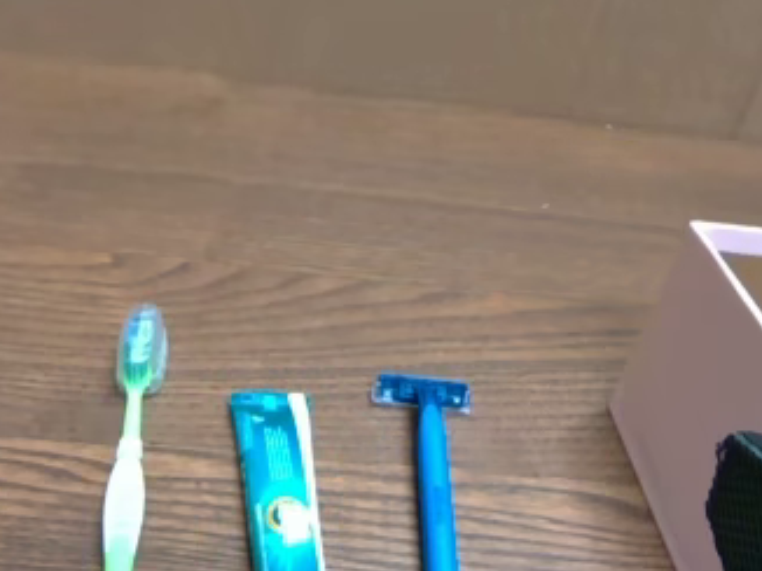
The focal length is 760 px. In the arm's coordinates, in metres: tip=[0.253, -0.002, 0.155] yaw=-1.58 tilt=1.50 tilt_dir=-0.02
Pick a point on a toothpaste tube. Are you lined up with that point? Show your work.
Toothpaste tube: pixel (274, 422)
Spot straight below the gripper: below the image
Gap right in the image ≈ -0.003 m
Gap up in the image ≈ 0.149 m
Image right, in the arm's axes = (cos(yaw), sin(yaw)) = (cos(-1.58), sin(-1.58)) = (-0.009, -1.000)
Image up, in the arm's axes = (-sin(yaw), cos(yaw)) = (1.000, -0.009)
Move = gap right * image right + gap up * image up = -0.003 * (-0.009, -1.000) + 0.149 * (1.000, -0.009) = (0.149, 0.002) m
Goal = tip + move = (0.253, -0.002) + (0.149, 0.002) = (0.402, 0.000) m
Distance to move = sqrt(0.149^2 + 0.002^2) = 0.149 m
Lined up (within 0.02 m)? 0.149 >= 0.02, so no
